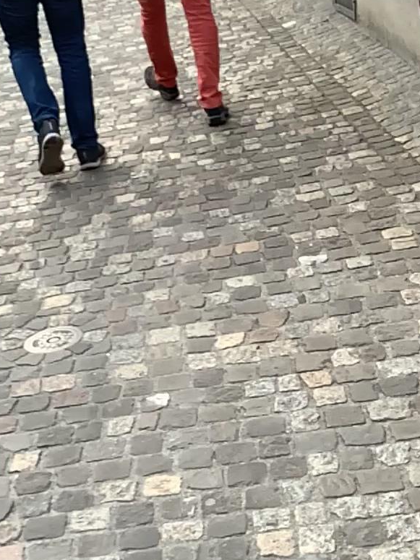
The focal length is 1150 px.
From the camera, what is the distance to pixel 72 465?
111 inches

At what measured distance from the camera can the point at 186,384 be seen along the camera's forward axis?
3120 millimetres

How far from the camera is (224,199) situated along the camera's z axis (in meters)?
4.53

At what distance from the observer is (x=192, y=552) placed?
2.43 metres

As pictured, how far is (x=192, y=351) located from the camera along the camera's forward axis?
10.8 ft

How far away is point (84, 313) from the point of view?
3689mm
